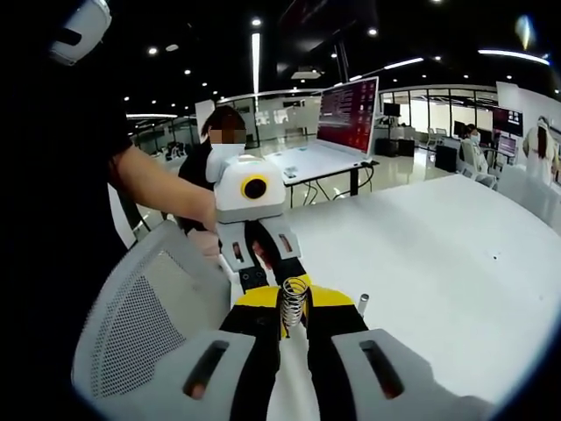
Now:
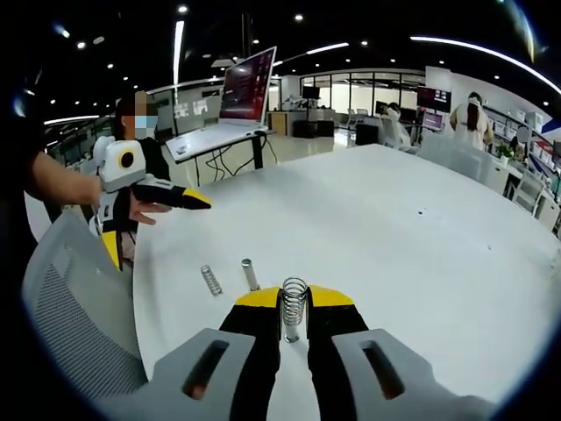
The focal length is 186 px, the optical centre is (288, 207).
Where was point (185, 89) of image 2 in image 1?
[266, 99]
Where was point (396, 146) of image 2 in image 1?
[474, 173]
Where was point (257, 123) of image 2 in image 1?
[362, 153]
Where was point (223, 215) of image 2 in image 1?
[324, 241]
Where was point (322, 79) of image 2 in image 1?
[400, 95]
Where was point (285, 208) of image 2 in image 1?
[385, 243]
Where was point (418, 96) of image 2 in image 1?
[493, 117]
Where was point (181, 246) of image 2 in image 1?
hidden
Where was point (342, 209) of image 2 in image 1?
[433, 249]
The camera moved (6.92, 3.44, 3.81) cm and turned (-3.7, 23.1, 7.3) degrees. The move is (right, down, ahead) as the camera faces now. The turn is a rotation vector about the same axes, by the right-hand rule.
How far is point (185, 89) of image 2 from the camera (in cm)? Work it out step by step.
Match in image 1: (266, 99)
Lens distortion: too large to triangulate
Depth: about 410.0 cm
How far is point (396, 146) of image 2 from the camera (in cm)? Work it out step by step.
Match in image 1: (474, 173)
Lens distortion: too large to triangulate
Depth: about 203.6 cm
